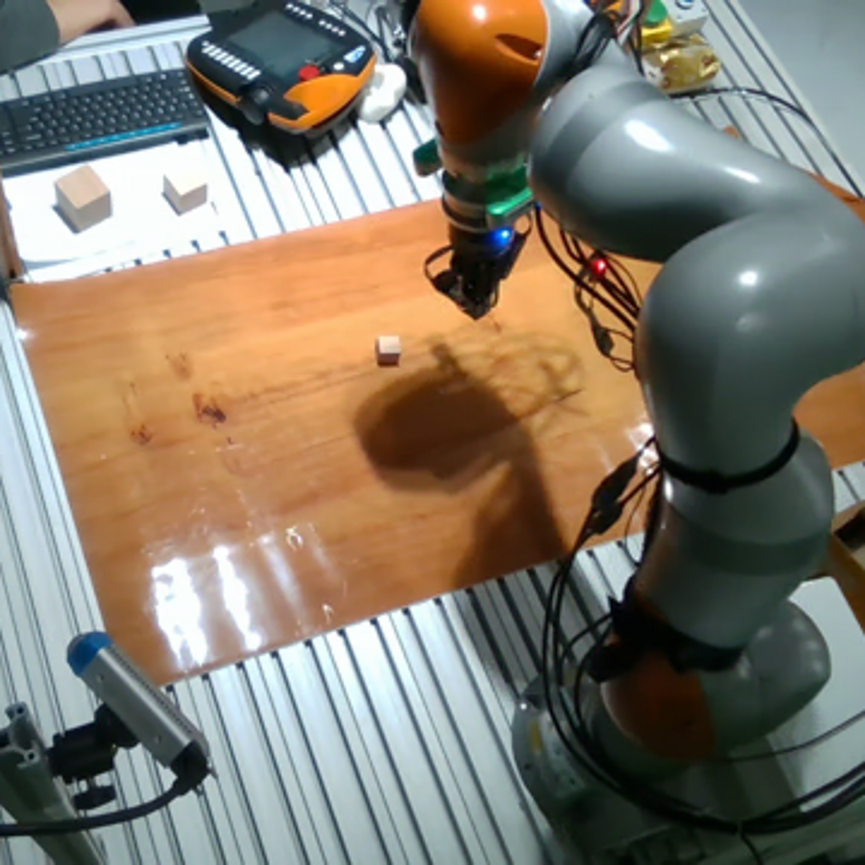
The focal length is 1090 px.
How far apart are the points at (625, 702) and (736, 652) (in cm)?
10.8
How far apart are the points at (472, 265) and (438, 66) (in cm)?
28.6
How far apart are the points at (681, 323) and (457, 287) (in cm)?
51.0
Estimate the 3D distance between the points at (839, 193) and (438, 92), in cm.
38.4
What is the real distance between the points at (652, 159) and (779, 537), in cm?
31.3
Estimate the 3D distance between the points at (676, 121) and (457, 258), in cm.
40.4
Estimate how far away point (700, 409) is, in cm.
78.4
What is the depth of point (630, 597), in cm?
97.2
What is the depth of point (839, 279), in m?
0.754
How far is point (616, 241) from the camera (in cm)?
89.9
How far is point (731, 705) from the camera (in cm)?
93.8
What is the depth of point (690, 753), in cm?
96.0
